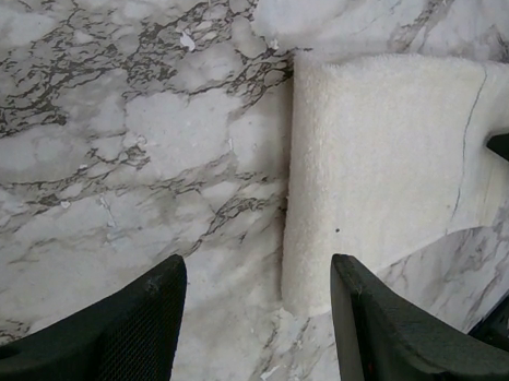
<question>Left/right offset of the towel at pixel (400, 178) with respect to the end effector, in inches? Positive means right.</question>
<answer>3.7</answer>
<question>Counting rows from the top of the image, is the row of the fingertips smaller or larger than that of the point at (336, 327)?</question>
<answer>smaller</answer>
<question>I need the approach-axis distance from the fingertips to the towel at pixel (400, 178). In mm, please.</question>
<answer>150</answer>
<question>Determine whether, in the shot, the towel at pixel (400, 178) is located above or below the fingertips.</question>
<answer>above</answer>
